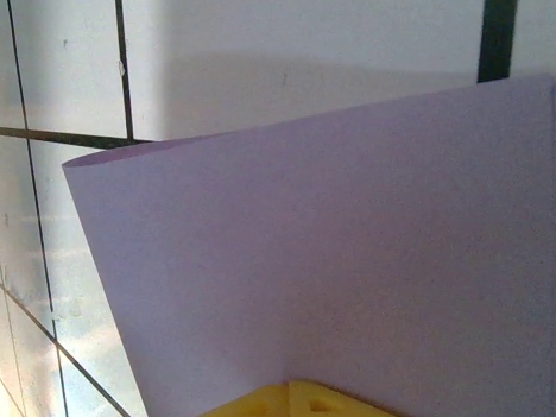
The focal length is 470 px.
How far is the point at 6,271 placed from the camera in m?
0.283

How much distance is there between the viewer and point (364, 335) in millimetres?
75

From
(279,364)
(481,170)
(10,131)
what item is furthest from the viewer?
(10,131)

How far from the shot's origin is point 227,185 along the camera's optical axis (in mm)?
89

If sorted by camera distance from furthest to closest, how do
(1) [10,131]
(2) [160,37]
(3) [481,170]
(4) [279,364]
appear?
(1) [10,131] > (2) [160,37] > (4) [279,364] > (3) [481,170]

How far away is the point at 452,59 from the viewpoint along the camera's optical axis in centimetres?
6.1

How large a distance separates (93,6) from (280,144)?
91 millimetres

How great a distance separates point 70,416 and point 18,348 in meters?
0.093

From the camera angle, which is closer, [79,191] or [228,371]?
[228,371]

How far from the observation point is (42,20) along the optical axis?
0.555 ft

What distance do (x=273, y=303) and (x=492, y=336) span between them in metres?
0.039

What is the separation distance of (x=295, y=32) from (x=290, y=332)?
0.053 metres

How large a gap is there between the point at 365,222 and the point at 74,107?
12.6 cm

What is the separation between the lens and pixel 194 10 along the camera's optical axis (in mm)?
101

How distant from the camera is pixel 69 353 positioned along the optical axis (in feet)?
0.693

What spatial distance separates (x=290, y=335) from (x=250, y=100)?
45mm

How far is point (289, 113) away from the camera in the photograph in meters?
0.085

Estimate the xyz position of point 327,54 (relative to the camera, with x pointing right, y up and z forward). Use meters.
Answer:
(0.008, 0.025, 0.076)

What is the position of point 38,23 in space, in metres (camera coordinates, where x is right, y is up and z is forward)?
(-0.086, 0.066, 0.171)

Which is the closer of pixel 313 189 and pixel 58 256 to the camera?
pixel 313 189

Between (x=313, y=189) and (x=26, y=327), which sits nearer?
(x=313, y=189)

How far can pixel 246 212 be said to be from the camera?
3.42 inches

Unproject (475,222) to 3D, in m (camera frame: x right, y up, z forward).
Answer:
(0.026, -0.002, 0.061)
